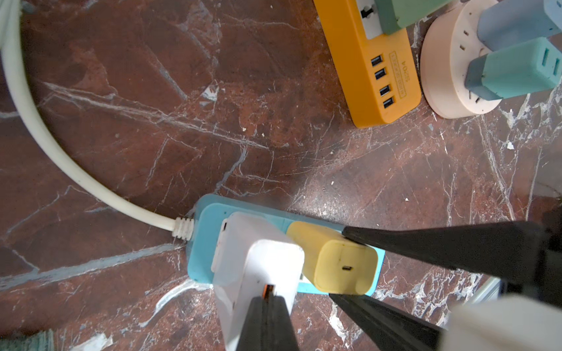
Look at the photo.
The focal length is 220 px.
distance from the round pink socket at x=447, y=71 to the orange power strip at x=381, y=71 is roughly 8.2 centimeters
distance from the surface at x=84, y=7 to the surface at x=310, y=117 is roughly 16.1 centimeters
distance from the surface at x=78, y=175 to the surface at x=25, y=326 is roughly 9.3 centimeters
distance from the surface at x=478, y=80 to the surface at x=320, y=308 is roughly 24.1 centimeters
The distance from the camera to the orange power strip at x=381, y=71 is 18.0 centimeters.
